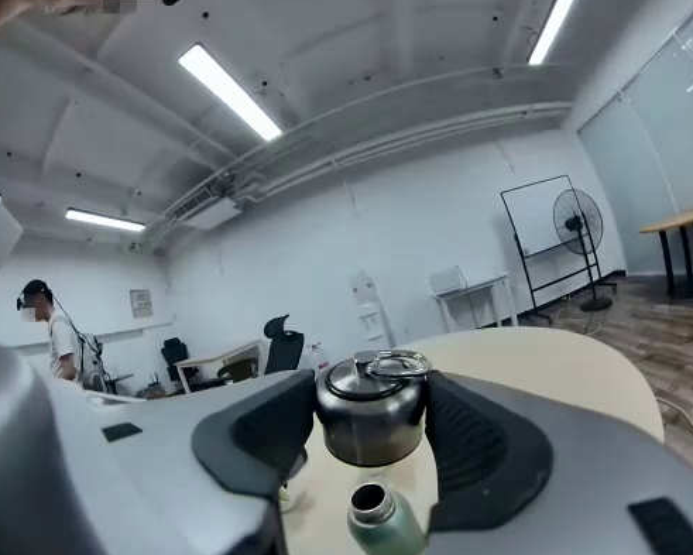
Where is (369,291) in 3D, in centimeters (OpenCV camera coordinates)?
(28.2, 18.0, 267.3)

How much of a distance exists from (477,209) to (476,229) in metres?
0.28

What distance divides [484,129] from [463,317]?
9.189 ft

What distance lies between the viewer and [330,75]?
2.04 metres

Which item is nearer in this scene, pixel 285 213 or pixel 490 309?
pixel 490 309

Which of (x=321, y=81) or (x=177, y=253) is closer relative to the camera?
(x=321, y=81)

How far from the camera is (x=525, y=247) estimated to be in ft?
6.70

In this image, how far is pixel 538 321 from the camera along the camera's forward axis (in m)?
1.98

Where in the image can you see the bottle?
(383, 526)

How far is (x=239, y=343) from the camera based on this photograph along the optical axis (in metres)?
3.25

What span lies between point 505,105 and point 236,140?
155.47 inches

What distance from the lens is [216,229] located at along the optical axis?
139.99 inches

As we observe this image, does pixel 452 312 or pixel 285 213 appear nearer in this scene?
pixel 452 312

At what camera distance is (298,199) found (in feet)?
10.21

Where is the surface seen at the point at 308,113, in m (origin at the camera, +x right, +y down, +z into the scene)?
(-0.570, -2.220, 2.473)

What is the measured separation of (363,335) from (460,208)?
2.15 meters

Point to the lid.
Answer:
(357, 383)

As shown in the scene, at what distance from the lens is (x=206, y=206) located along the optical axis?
278.1 centimetres

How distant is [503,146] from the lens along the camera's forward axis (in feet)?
7.57
